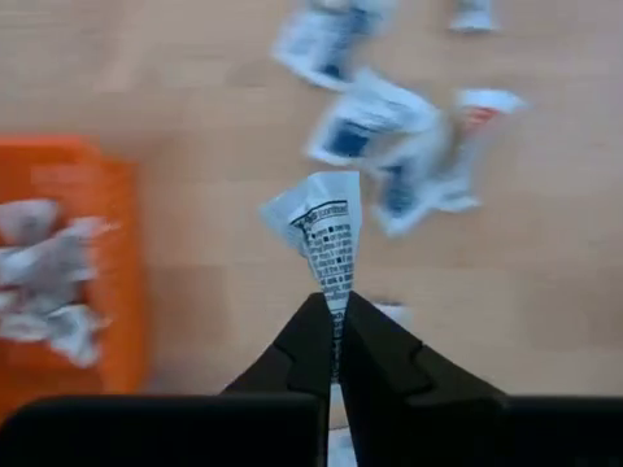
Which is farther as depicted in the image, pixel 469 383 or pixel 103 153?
pixel 103 153

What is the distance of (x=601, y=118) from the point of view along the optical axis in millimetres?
203

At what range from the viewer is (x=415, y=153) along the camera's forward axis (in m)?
0.207

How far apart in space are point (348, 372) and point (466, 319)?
0.550 ft

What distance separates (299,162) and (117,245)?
3.86 inches

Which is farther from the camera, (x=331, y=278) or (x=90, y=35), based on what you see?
(x=90, y=35)

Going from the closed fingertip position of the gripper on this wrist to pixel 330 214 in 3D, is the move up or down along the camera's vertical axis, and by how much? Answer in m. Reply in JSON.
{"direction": "up", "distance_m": 0.024}

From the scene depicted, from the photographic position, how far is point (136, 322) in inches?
8.81

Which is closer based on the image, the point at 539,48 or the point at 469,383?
the point at 469,383

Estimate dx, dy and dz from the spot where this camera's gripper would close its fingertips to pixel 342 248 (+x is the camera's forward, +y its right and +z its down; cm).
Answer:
(0.2, 0.3, -1.5)

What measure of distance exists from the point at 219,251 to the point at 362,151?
0.306ft

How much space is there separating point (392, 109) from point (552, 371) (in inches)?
6.68

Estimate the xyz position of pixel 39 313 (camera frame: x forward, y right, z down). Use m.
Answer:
(0.223, -0.150, 0.044)

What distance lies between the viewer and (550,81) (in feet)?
0.657

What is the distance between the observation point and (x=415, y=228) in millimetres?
222

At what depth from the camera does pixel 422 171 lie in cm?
21.0

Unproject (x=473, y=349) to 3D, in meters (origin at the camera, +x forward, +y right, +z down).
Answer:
(0.238, 0.090, 0.065)

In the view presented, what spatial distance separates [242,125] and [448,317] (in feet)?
0.495

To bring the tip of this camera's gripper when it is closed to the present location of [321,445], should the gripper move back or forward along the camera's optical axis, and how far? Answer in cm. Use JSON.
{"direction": "back", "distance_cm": 7.4}

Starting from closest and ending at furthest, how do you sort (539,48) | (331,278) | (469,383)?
(469,383) → (331,278) → (539,48)

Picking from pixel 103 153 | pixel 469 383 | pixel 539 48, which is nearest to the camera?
pixel 469 383

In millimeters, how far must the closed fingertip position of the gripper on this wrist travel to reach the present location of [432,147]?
126

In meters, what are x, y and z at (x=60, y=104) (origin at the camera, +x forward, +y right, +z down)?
(0.216, -0.134, -0.069)

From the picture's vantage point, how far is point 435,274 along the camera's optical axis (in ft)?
0.748

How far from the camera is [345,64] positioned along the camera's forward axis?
0.199 meters

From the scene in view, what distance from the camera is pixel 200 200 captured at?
0.224 metres

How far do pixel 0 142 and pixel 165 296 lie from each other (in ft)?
0.370
